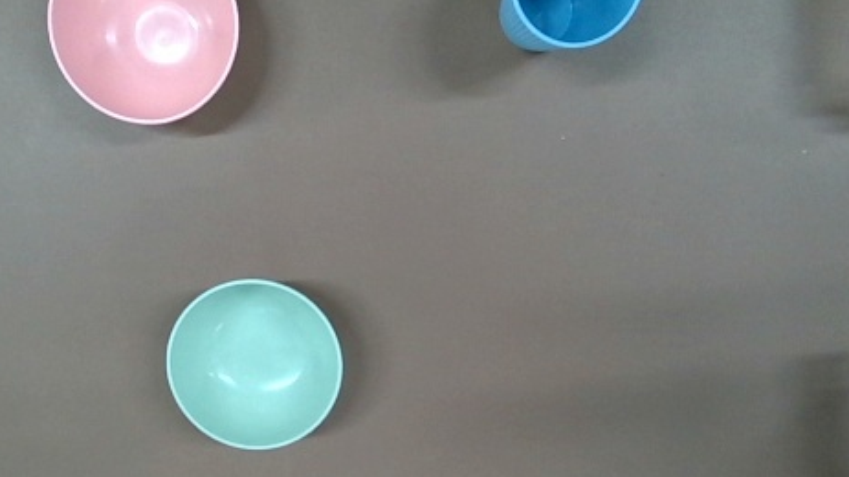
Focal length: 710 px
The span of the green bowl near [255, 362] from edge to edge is 138 millimeters.
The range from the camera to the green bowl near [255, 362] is 598 millimeters.
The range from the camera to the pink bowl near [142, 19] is 533 millimeters.
